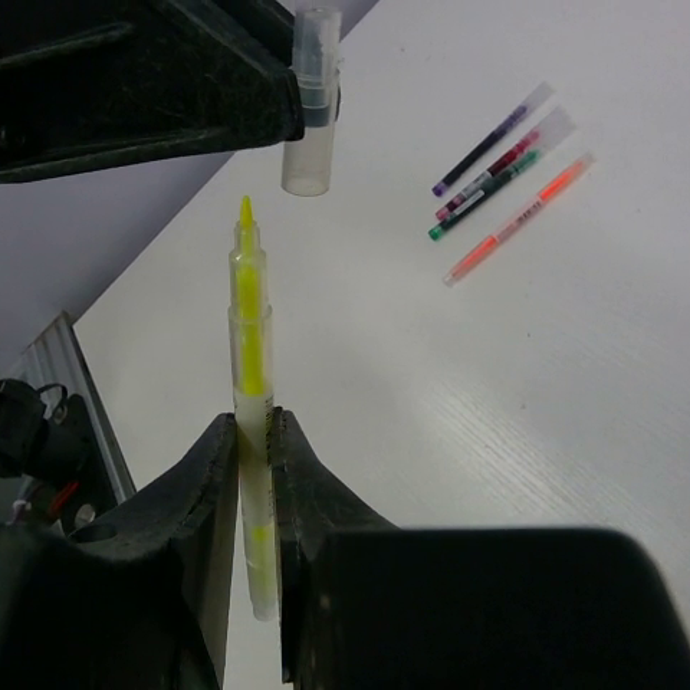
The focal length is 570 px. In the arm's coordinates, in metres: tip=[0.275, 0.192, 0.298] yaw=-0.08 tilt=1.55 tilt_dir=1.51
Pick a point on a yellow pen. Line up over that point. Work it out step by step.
Yellow pen: at (250, 309)
Where the gripper would land: (517, 626)
Offset right in the image ≈ 0.020 m, ignoring height (the point only appears left of the landing spot because of the viewpoint)
Offset up in the image ≈ 0.004 m
Image right, in the arm's axes = (cos(yaw), sin(yaw)) = (cos(-0.08), sin(-0.08)) = (0.997, -0.080)
Image up, in the arm's axes = (-sin(yaw), cos(yaw)) = (0.080, 0.997)
Move = offset right × image right + offset up × image up = 0.020 × (0.997, -0.080) + 0.004 × (0.080, 0.997) = (0.020, 0.002) m
New position = tip + move = (0.275, 0.192) + (0.020, 0.002) = (0.295, 0.194) m
Length of the move = √(0.020² + 0.002²) = 0.02010 m
Lined up already (within 0.02 m)? 0.02010 ≥ 0.02, so no
